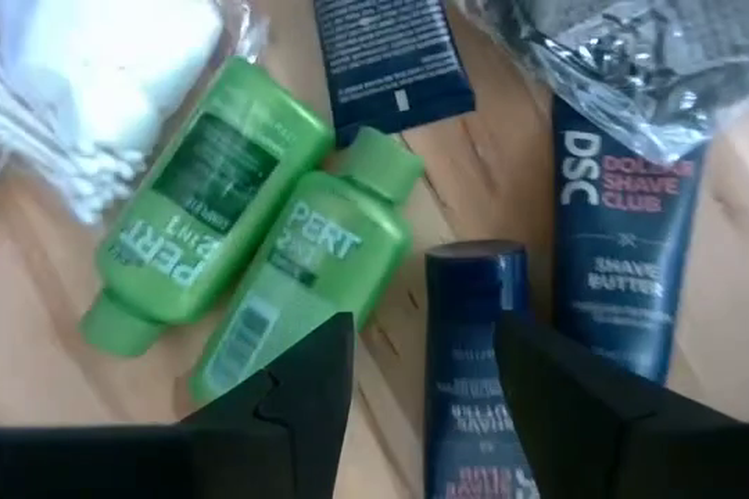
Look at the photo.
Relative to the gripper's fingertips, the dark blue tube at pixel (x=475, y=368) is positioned 1.4cm right, 2.1cm down and 1.4cm forward.
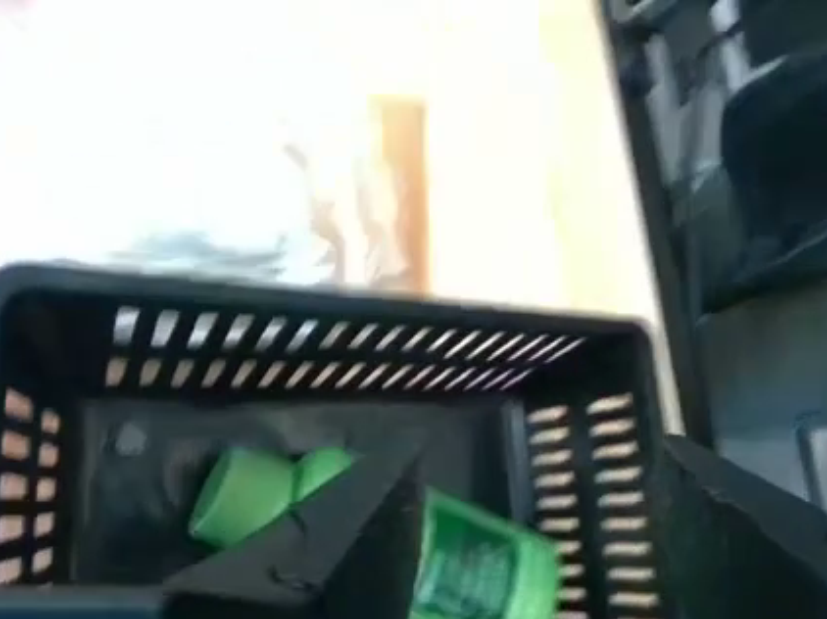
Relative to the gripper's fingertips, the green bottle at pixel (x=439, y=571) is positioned 2.1cm left, 5.2cm down and 3.8cm forward.
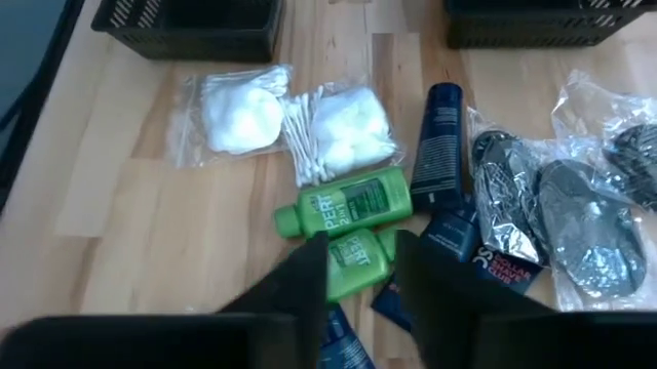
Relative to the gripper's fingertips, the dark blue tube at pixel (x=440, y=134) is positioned 6.9cm right, 0.4cm up and 15.2cm forward.
